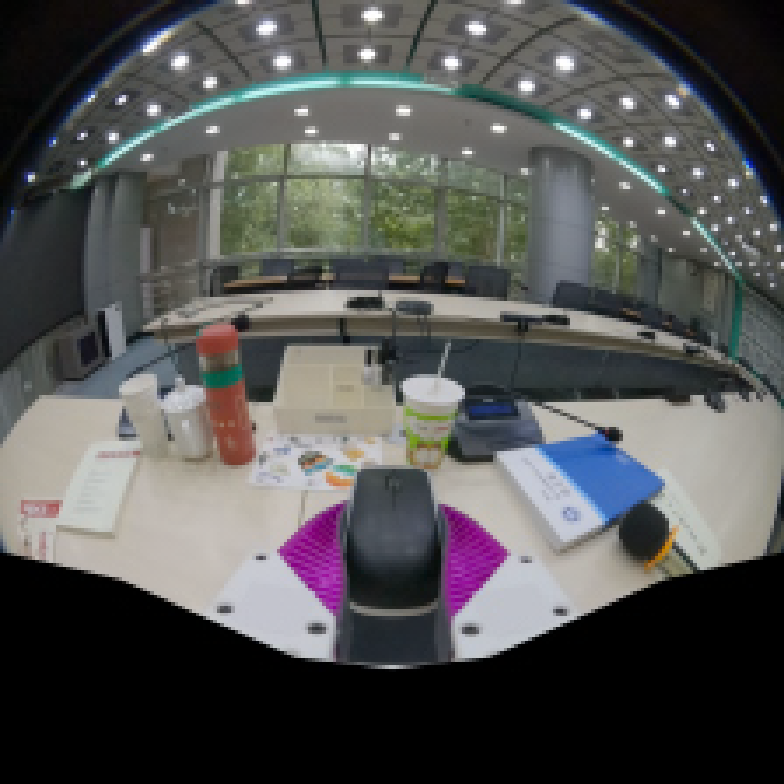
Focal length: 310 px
Input: If a caption for this image read 'the blue book is on the right, the cup is on the left', would the caption contain an error?
Output: no
Input: To give the cup more sideways clearance from the blue book, which way should the cup be slid in the image, right or left?
Output: left
